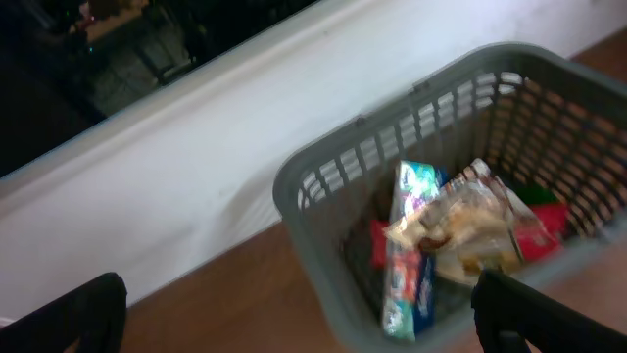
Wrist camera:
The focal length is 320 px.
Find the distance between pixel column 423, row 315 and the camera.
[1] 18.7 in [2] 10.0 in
[1] 18.7 in
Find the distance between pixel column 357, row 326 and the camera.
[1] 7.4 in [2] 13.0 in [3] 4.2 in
[2] 13.0 in
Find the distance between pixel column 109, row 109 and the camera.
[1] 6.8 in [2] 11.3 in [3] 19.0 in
[3] 19.0 in
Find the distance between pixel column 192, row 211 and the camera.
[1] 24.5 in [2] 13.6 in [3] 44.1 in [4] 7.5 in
[1] 24.5 in
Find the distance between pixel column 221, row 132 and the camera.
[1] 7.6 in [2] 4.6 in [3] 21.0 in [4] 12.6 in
[3] 21.0 in
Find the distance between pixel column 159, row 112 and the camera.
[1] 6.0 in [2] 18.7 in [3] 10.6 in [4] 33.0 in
[2] 18.7 in
